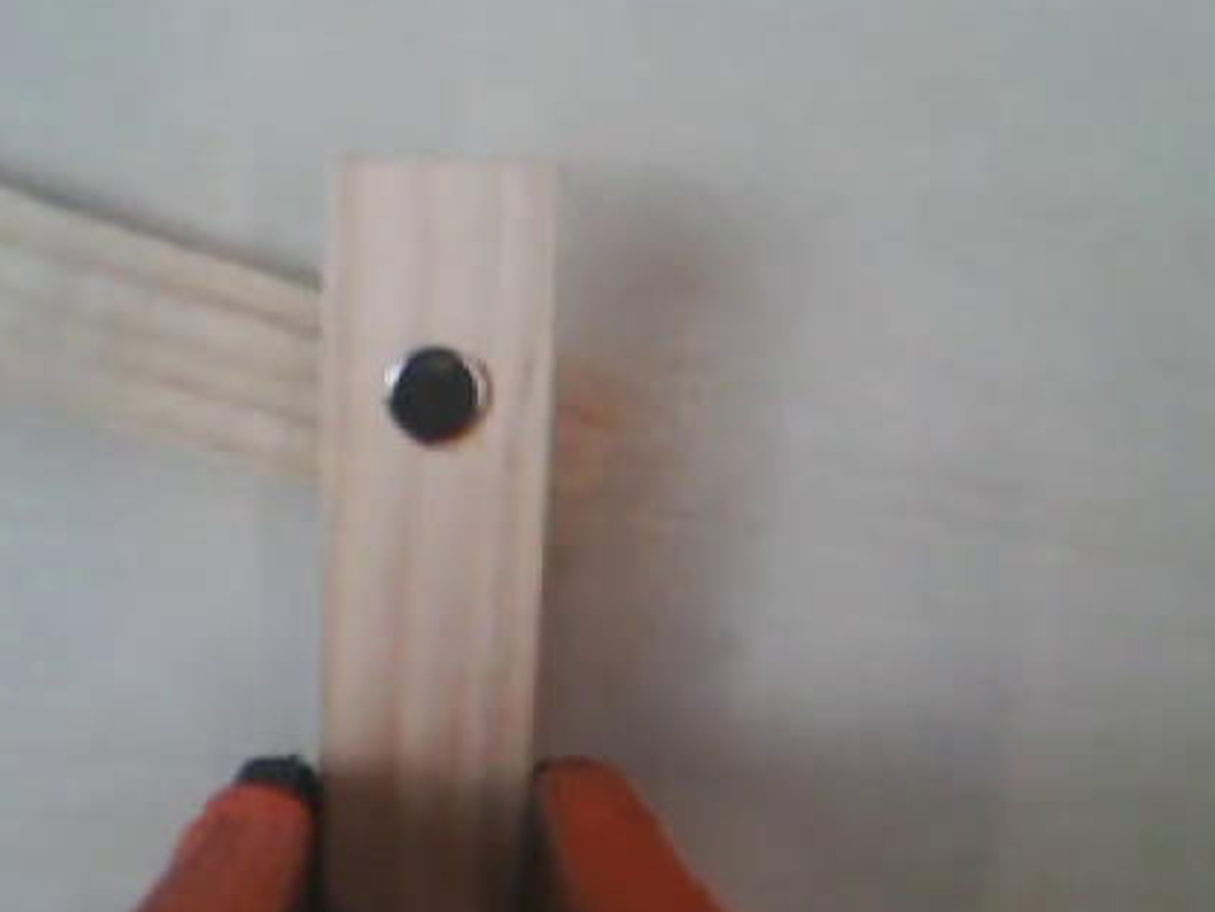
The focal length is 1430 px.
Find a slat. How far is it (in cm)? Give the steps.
Location: (444, 252)
Opposite edges: (323, 702), (530, 706)
Apparent size = √((530 − 323)² + (706 − 702)²) = 207 px
Real size ≈ 1.5 cm
Depth = focal length × real size / apparent size = 1430 × 1.5 / 207 = 10.4 cm
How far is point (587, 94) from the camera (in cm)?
13.2
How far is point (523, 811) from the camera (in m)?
0.107
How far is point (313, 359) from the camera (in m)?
0.123
